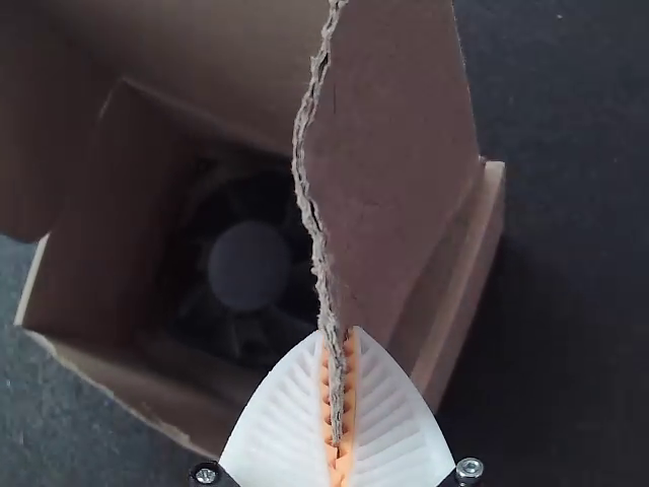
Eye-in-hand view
Could you estimate how far the point at column 462, row 295 is from the camera? Give it in m.
I'd say 0.171 meters.
At what distance from the camera does the point at column 64, row 67 appear? Give it in m.
The camera is 0.203 meters from the point at column 64, row 67.
Let me check the distance from the point at column 462, row 295 to the point at column 64, row 67. Give it in m.
About 0.186 meters.
